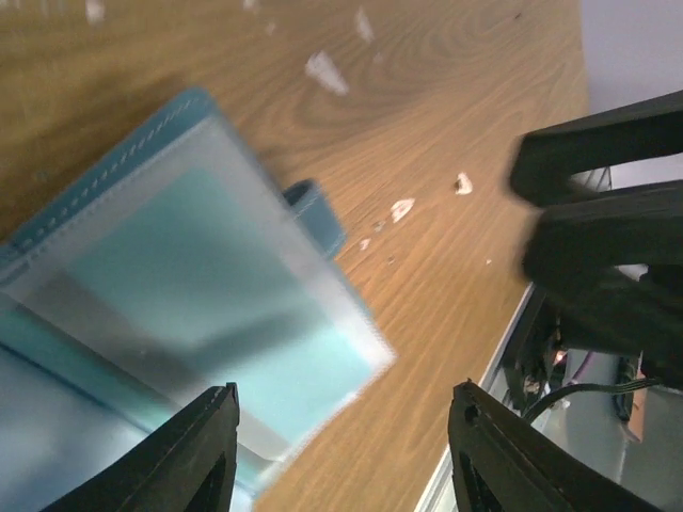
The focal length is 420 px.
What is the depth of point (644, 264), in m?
0.067
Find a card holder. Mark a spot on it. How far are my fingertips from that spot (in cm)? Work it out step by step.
Where the fingertips would meet: pixel (343, 410), depth ≈ 9.5 cm
Card holder: pixel (174, 277), depth ≈ 9.5 cm
Forward = object depth - fingertip depth = 9.5 - 9.5 = 0.0 cm
Right of the fingertips ≈ -3.9 cm
Down from the fingertips ≈ -3.0 cm
Total distance = √(forward² + right² + down²) = √(0.0² + (-3.9)² + (-3.0)²) = 4.9 cm
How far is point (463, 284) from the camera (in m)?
0.251
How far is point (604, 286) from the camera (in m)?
0.073
